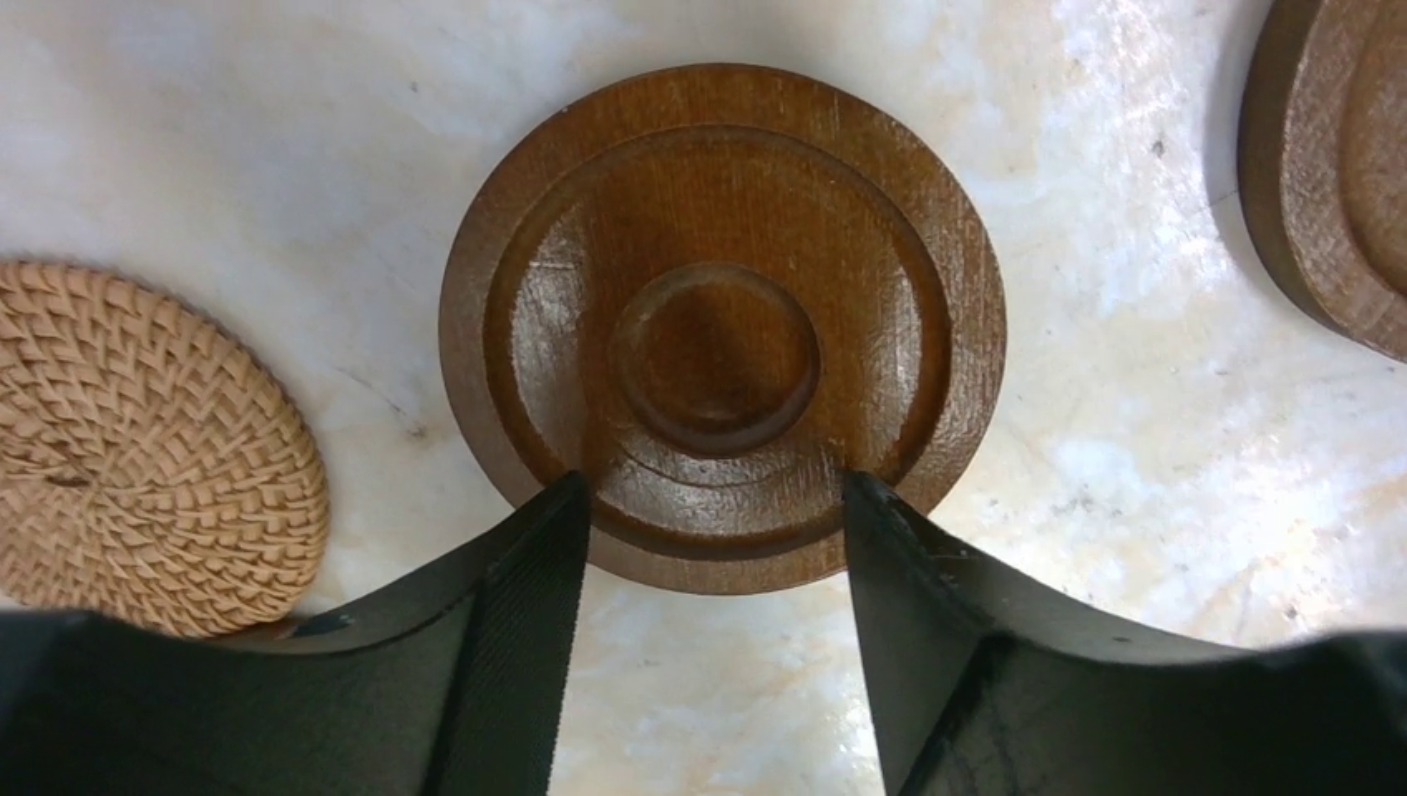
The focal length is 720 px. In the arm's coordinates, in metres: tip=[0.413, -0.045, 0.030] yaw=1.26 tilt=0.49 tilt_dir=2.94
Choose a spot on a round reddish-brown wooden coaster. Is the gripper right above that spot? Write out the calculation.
Round reddish-brown wooden coaster: at (725, 322)
Spot straight below the gripper: (716, 481)
Gap right in the picture ≈ 0.001 m
Gap up in the picture ≈ 0.035 m
Picture right, in the arm's axes = (cos(yaw), sin(yaw)) = (cos(1.26), sin(1.26)) = (0.306, 0.952)
Picture up, in the arm's axes = (-sin(yaw), cos(yaw)) = (-0.952, 0.306)
Move = gap right · picture right + gap up · picture up = 0.001 · (0.306, 0.952) + 0.035 · (-0.952, 0.306) = (-0.033, 0.012) m
Goal = tip + move = (0.413, -0.045) + (-0.033, 0.012) = (0.380, -0.033) m
Distance to move = √((-0.033)² + 0.012²) = 0.035 m
Lined up (within 0.02 m)? 0.035 ≥ 0.02, so no
